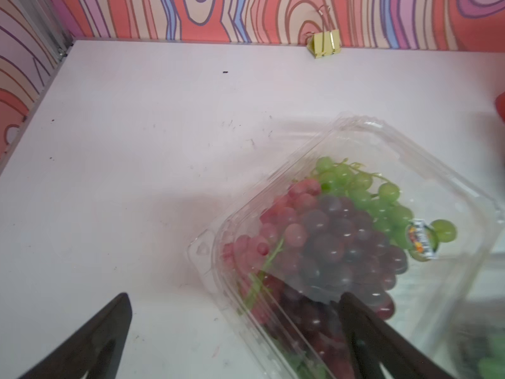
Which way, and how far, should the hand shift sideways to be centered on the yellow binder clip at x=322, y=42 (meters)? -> Something like 0.15 meters right.
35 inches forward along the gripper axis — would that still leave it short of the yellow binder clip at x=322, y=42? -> No.
